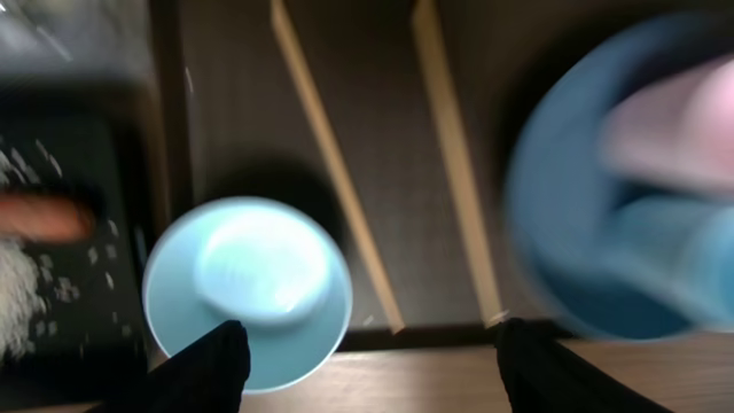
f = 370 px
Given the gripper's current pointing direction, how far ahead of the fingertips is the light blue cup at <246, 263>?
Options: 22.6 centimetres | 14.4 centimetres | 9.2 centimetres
14.4 centimetres
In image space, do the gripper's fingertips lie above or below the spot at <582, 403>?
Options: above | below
above
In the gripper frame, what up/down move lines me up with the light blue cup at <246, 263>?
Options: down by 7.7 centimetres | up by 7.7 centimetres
down by 7.7 centimetres
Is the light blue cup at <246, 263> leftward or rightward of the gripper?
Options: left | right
left
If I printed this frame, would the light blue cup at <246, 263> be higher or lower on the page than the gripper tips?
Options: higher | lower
higher
